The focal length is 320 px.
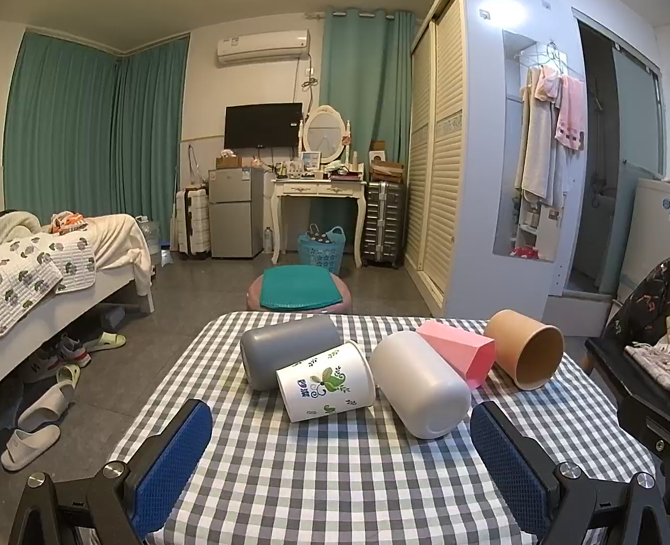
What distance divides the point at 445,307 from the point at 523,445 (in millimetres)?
1504

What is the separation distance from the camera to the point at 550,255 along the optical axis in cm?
137.7

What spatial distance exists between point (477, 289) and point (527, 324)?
1.200 m

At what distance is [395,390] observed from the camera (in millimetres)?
274

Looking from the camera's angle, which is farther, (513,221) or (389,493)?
(513,221)

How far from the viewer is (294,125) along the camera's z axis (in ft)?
8.689

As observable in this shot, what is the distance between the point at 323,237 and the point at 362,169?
30.69 inches

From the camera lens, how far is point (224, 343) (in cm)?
42.0

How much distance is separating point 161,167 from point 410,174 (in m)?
2.504

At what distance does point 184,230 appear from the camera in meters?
2.666

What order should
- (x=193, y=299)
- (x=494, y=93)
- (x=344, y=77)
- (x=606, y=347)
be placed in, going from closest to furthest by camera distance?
1. (x=606, y=347)
2. (x=494, y=93)
3. (x=193, y=299)
4. (x=344, y=77)

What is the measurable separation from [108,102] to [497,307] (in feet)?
13.342

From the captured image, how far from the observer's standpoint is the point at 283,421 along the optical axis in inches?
11.04

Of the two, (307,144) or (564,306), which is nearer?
(564,306)

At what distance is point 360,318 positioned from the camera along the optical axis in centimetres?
50.4

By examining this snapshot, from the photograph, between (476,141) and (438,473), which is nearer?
(438,473)

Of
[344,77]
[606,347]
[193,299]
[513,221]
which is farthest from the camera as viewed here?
[344,77]

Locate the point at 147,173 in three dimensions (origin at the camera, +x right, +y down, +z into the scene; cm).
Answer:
(-202.1, -113.5, 290.7)

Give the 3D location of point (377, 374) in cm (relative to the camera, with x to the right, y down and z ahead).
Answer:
(4.4, 10.4, 31.0)

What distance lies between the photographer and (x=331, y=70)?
249.9 cm

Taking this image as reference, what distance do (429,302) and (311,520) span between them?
1.747 m

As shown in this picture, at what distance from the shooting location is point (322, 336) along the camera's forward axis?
328mm

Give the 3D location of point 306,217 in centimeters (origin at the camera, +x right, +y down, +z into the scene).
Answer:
(-25.1, -49.1, 277.3)
